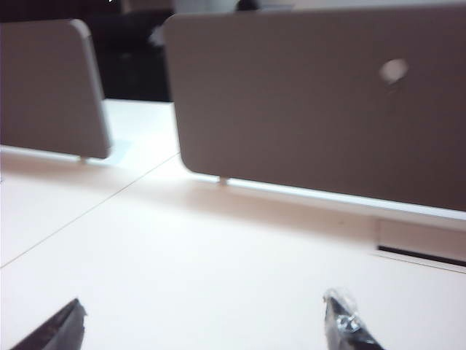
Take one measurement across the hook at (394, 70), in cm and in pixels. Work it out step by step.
Physical size ≈ 3.4 cm
Edge pixels: (388, 61), (400, 79)
Size in pixels = √((400 − 388)² + (79 − 61)²) = 22 px
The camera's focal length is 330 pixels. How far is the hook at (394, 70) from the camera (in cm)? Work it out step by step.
Depth = focal length × physical size / size in pixels = 330 × 3.4 / 22 = 51.0 cm
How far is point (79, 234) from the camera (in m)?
0.57
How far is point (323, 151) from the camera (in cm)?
60.9
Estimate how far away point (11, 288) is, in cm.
45.7
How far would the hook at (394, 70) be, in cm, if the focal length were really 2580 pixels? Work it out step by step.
Depth = focal length × physical size / size in pixels = 2580 × 3.4 / 22 = 398.7 cm
